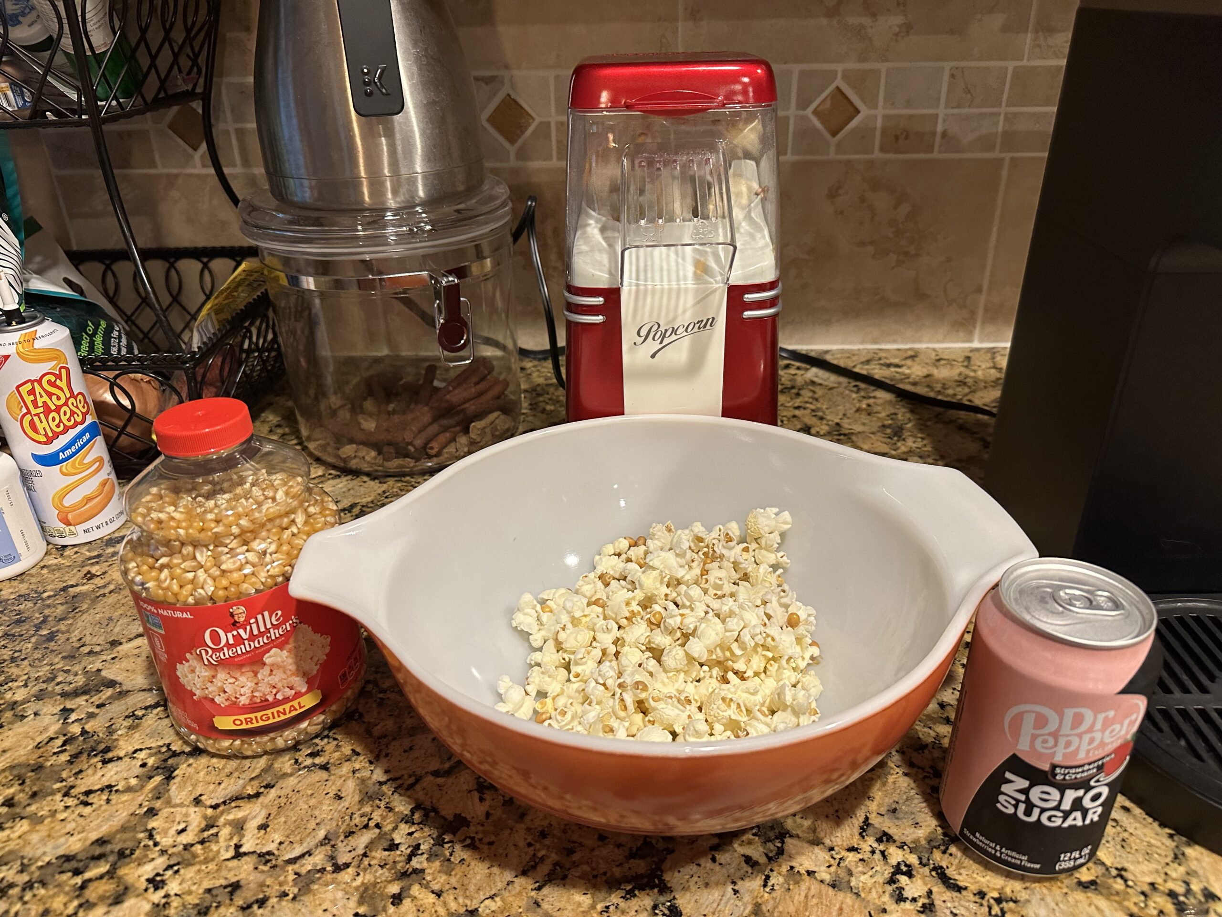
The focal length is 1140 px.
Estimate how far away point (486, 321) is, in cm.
77.1
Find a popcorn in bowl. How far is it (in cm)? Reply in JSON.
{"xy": [672, 640], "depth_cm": 55.1}
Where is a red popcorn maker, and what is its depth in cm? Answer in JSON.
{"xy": [671, 237], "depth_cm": 63.8}
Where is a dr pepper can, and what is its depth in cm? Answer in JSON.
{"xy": [1046, 714], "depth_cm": 42.7}
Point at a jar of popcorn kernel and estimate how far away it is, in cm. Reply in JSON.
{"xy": [235, 584], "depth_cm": 50.4}
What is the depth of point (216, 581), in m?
0.50
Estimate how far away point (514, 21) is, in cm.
79.6
